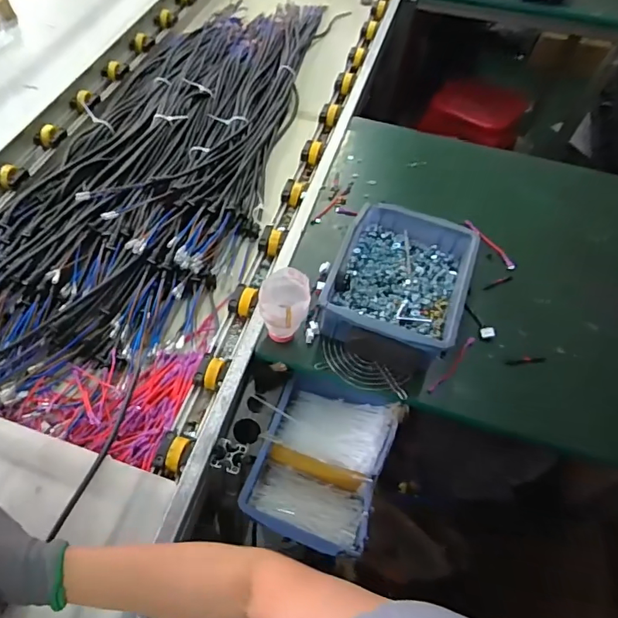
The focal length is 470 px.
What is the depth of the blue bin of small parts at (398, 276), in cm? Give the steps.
Edge pixels: (442, 220), (401, 362)
True size ≈ 22.2 cm
Apparent size = √((442 - 401)² + (362 - 220)²) = 148 px
Distance from the camera = focal length · true size / apparent size = 470 · 22.2 / 148 = 70.5 cm
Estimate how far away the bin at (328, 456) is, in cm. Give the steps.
Edge pixels: (343, 386), (294, 543)
True size ≈ 24.1 cm
Apparent size = √((343 - 294)² + (543 - 386)²) = 164 px
Distance from the camera = focal length · true size / apparent size = 470 · 24.1 / 164 = 69.1 cm
